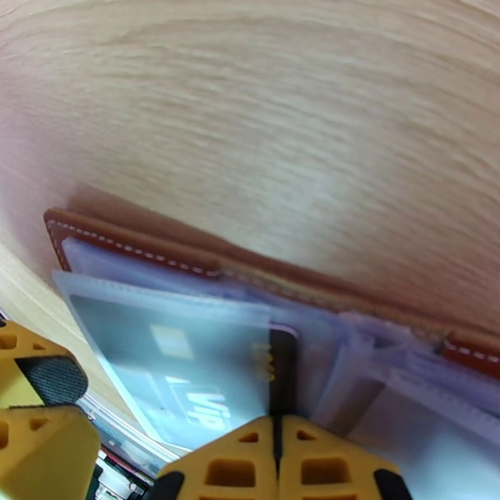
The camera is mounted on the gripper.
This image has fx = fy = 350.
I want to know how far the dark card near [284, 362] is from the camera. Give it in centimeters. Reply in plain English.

I'd say 7.0cm.

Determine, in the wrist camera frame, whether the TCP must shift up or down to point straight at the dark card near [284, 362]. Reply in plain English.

Go up.

